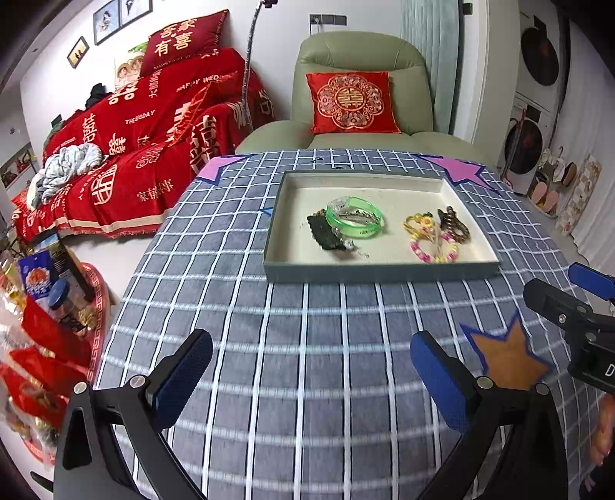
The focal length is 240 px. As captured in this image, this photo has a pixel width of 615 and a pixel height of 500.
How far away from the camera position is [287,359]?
20.5 centimetres

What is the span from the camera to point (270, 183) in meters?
0.417

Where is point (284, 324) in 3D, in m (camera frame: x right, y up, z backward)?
(-0.025, -0.061, -0.230)

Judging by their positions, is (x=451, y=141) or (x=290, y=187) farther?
(x=451, y=141)

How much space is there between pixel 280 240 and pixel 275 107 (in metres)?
1.618

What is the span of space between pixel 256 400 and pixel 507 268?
0.368 metres

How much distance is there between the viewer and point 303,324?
0.753 feet

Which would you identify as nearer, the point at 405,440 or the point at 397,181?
the point at 405,440

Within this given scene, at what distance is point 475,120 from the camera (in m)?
0.867

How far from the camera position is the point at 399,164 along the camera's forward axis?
473 mm

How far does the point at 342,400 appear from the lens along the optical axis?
177 millimetres

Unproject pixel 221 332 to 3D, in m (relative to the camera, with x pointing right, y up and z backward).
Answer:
(-0.091, -0.071, -0.223)

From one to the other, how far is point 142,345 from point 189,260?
13.1 centimetres

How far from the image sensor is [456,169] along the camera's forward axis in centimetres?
47.2

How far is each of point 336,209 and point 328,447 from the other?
28.1 centimetres

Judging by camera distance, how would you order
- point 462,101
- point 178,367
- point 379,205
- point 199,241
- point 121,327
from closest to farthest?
1. point 178,367
2. point 121,327
3. point 199,241
4. point 379,205
5. point 462,101

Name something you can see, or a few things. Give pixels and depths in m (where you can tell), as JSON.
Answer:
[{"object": "yellow flower hair tie", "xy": [419, 223]}, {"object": "green bangle", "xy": [356, 217]}, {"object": "black hair clip", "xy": [325, 235], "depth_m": 0.287}, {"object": "shallow grey-green tray", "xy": [381, 272], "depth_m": 0.242}, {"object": "brown coil hair tie", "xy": [456, 225]}, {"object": "red-covered sofa", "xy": [127, 146], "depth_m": 1.204}]

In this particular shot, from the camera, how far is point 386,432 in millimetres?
154
